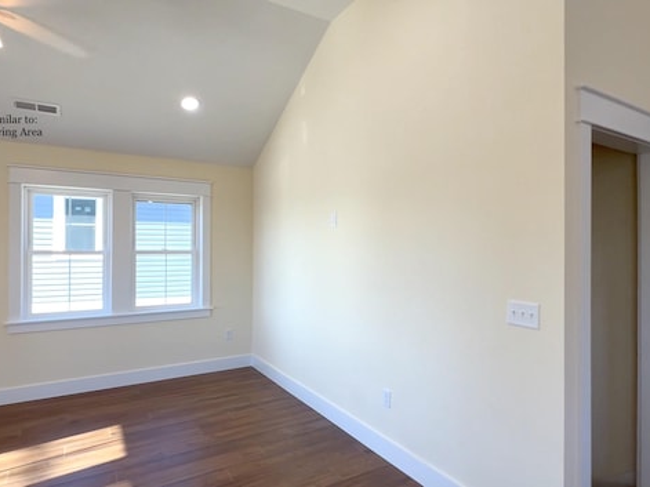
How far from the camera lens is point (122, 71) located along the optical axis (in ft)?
11.6

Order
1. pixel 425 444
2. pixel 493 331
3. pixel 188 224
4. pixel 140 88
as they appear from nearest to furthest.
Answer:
1. pixel 493 331
2. pixel 425 444
3. pixel 140 88
4. pixel 188 224

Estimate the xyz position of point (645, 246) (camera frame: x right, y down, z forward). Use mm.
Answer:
(1898, 16, 2387)

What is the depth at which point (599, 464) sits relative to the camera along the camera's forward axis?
8.26ft

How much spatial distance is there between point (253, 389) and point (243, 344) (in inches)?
36.2

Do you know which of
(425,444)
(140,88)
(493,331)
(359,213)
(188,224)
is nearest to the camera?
(493,331)

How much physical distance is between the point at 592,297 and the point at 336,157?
209 centimetres

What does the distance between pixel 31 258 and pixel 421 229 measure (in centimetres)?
374

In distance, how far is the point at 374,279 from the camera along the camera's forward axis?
2974 millimetres

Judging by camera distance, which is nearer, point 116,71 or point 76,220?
point 116,71

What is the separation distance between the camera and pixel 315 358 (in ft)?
12.3

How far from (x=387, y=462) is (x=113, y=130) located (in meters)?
3.79

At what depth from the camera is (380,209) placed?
115 inches

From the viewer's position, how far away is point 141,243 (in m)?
4.58

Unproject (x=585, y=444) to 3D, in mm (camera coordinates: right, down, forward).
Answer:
(1179, 910, 1828)

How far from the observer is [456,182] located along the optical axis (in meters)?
2.31

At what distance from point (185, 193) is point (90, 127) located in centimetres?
111

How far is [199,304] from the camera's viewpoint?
15.9 ft

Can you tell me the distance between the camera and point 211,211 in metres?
4.86

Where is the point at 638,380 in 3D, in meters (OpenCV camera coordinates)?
(1.92, 0.84, 2.46)

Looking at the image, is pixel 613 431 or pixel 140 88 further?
pixel 140 88

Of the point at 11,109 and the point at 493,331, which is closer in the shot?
the point at 493,331

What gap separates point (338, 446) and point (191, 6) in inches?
135
